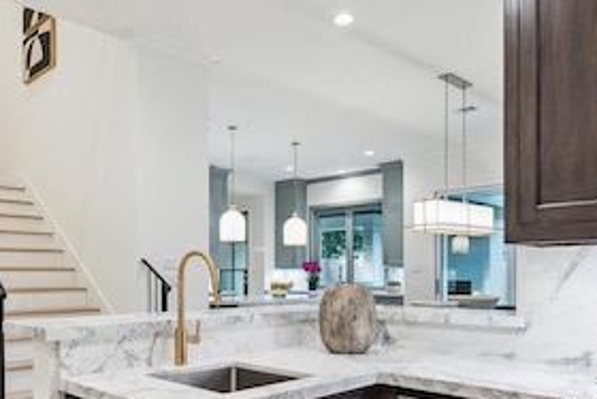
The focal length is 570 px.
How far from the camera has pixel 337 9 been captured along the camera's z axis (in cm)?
421

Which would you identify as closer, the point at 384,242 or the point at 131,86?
the point at 131,86

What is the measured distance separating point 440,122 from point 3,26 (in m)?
5.50

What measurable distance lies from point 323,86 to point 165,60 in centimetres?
173

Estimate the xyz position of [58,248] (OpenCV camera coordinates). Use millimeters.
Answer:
(-2454, 502, 5522)

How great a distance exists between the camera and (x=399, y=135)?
806cm

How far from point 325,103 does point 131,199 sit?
8.84ft

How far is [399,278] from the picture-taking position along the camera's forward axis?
9093 mm

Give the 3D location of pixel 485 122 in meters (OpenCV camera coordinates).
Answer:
(2.18, -0.86, 7.56)

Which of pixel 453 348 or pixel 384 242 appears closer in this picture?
pixel 453 348

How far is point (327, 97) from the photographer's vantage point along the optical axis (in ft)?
20.7

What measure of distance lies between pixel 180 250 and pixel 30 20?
11.3ft

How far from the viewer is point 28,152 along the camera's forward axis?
6.23 m

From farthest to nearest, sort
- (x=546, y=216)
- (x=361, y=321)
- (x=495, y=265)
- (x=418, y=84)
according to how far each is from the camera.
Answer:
(x=495, y=265)
(x=418, y=84)
(x=361, y=321)
(x=546, y=216)

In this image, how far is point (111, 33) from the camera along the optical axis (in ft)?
15.0

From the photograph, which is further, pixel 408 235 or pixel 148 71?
pixel 408 235

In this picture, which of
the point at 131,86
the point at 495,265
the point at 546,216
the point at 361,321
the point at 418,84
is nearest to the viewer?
the point at 546,216

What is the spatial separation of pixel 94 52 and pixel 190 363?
3881 millimetres

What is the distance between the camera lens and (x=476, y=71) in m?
5.69

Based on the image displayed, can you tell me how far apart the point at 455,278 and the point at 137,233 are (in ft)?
18.1

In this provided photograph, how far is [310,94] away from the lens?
6200mm

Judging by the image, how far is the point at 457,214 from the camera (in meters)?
5.54

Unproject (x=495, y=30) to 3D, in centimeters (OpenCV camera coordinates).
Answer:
(140, -119, 471)
